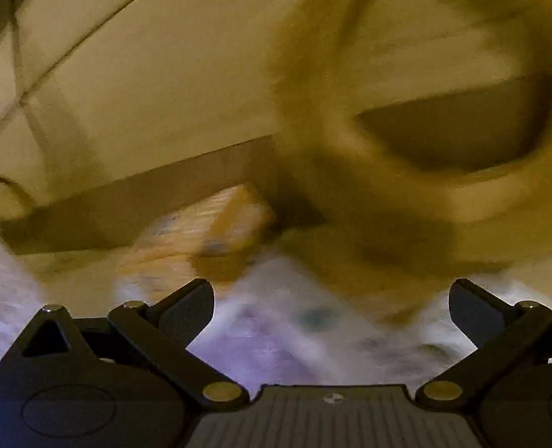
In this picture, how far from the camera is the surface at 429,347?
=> 13.6 cm
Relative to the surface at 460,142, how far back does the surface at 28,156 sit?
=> 15.5 cm
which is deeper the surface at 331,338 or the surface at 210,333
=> the surface at 210,333
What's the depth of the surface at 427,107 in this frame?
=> 17.1 cm
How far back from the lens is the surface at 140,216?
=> 33.8 cm
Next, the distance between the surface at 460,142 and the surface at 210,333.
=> 17.2 cm
